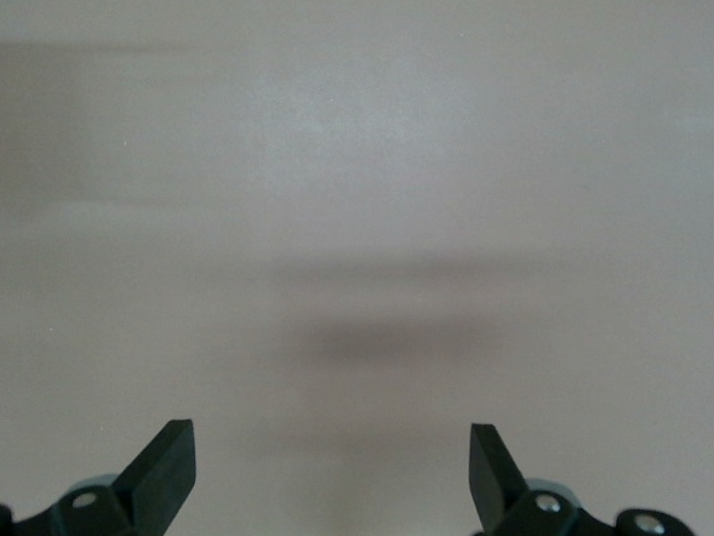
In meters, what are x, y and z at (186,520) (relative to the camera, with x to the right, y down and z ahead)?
(-0.223, 0.331, 0.617)

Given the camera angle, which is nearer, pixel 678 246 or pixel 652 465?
pixel 678 246

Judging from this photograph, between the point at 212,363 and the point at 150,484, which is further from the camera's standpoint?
the point at 212,363

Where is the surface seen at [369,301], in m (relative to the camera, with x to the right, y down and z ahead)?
(0.015, 0.039, 0.560)

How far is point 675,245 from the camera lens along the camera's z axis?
537 mm

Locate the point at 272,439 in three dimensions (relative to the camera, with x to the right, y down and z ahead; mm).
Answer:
(-107, 216, 594)

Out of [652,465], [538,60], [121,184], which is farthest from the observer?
[652,465]

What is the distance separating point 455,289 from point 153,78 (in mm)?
419

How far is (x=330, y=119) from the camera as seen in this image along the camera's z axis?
0.526 m

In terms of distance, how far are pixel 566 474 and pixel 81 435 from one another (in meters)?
0.618

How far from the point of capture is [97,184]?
1.792ft

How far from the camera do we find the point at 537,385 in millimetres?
571

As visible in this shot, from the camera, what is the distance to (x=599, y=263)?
1.785ft

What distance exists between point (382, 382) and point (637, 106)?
0.434m

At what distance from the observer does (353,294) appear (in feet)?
1.836

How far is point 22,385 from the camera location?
591 mm

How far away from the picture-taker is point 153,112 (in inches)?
20.87

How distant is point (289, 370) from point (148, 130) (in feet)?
1.063

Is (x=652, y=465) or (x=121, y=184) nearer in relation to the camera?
(x=121, y=184)

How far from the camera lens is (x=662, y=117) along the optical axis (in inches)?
20.23

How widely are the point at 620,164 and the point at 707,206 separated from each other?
11.6cm

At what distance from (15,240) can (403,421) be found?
20.26 inches

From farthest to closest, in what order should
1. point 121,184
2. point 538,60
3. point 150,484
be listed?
point 121,184 > point 538,60 > point 150,484
